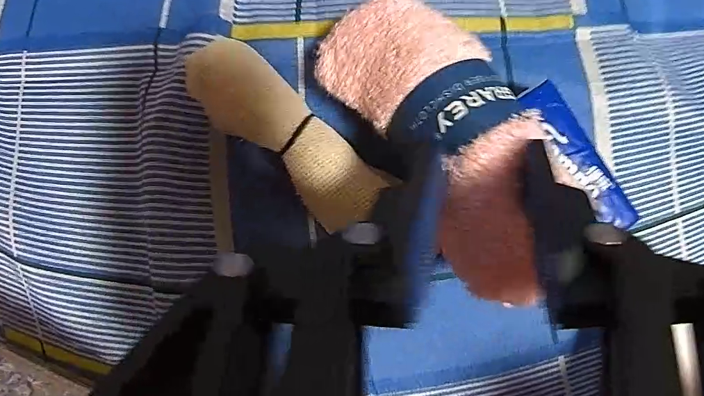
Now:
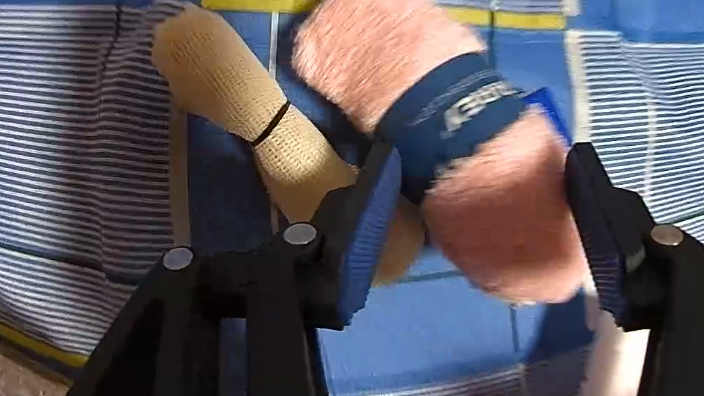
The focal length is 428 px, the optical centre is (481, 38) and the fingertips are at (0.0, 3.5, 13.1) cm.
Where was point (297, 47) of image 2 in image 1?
[318, 62]
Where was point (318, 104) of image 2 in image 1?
[339, 112]
